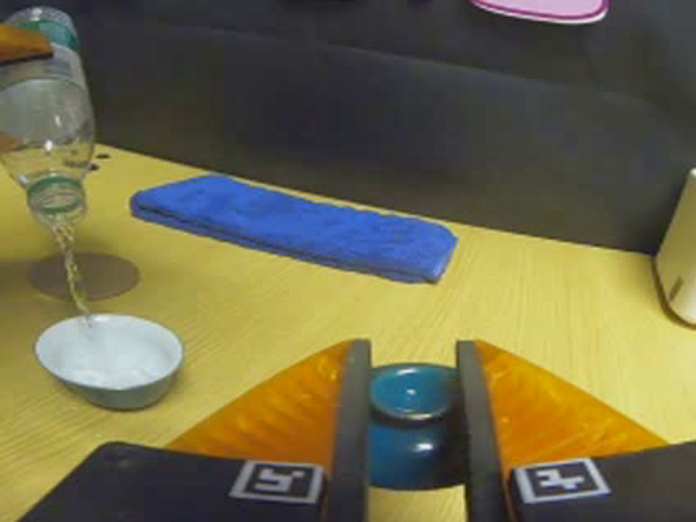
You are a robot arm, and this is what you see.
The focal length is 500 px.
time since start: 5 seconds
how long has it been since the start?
it's been 5 seconds since the start.
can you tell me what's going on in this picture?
a bottle is pouring clear liquid into a small bowl on a wooden-looking table, while a gripper with orange fingers is around a shiny teal pot-like object near a folded blue cloth.
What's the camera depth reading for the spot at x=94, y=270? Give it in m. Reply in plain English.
Around 0.399 m.
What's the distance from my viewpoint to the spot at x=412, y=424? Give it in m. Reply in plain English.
0.117 m from the camera.
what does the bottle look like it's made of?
it looks like clear plastic.
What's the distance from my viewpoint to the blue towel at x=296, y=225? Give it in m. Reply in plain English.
0.524 m from the camera.
